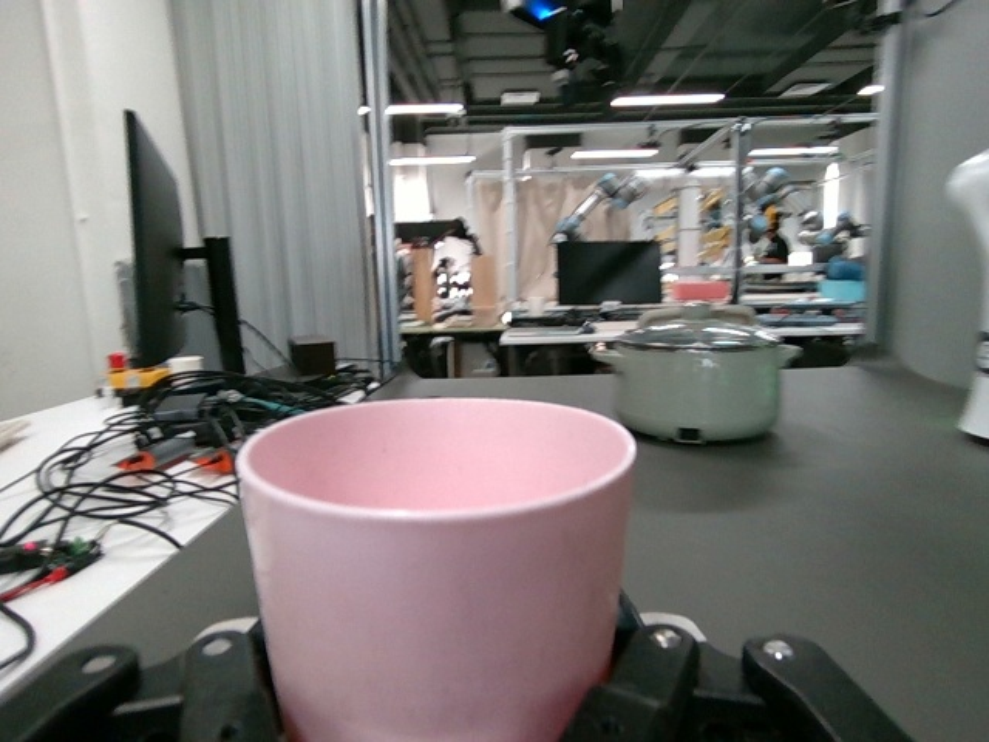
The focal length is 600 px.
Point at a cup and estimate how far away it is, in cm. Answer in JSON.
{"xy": [439, 541], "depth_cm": 7.6}
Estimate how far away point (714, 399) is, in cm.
80.2
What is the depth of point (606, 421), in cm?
11.4
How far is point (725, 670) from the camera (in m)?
0.11
